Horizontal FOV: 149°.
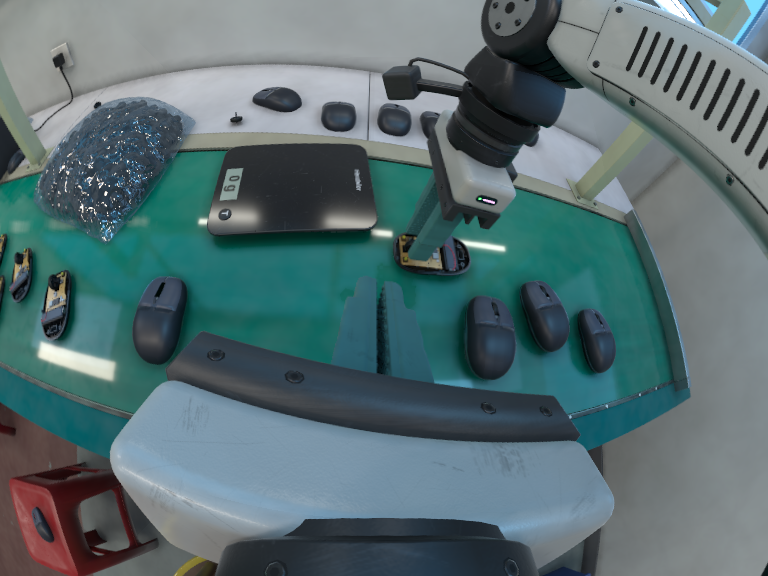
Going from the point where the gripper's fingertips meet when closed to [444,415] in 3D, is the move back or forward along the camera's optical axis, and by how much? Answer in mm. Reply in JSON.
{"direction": "back", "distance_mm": 120}

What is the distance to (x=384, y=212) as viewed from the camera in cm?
39.7

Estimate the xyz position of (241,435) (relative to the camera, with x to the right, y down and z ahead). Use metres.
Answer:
(-0.026, 0.027, 0.044)

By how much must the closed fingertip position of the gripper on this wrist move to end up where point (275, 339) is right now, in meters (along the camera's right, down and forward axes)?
(-0.110, 0.049, 0.110)

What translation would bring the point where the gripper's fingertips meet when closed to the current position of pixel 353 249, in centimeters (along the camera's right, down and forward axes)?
(-3.3, -5.3, 17.6)

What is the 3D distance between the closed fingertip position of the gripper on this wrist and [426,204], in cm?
16.8

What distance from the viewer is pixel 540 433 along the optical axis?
0.208 ft

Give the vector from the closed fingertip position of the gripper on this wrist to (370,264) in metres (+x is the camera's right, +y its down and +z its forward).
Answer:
(-0.011, -0.034, 0.172)

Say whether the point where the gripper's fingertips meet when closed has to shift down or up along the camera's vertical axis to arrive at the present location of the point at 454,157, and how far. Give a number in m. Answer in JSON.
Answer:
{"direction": "up", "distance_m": 0.110}

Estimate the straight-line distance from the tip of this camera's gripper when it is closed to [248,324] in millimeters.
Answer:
183

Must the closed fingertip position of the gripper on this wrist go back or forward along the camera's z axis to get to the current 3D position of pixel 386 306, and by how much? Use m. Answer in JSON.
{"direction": "back", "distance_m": 0.039}

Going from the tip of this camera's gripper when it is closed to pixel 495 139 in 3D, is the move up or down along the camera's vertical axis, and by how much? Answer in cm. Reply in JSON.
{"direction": "up", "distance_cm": 11.5}

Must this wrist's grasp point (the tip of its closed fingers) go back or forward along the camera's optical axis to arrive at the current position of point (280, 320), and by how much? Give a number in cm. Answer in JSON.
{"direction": "forward", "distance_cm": 12.0}

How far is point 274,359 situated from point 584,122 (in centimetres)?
102.1

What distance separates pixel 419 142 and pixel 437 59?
0.995 feet

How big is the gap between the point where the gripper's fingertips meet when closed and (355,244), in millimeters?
192

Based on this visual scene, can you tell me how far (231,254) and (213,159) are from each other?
0.190 meters

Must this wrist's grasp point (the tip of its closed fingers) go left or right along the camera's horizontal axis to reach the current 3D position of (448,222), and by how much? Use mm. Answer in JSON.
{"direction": "right", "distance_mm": 67}

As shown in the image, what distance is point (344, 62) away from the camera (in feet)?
1.830

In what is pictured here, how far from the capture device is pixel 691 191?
2.081 feet
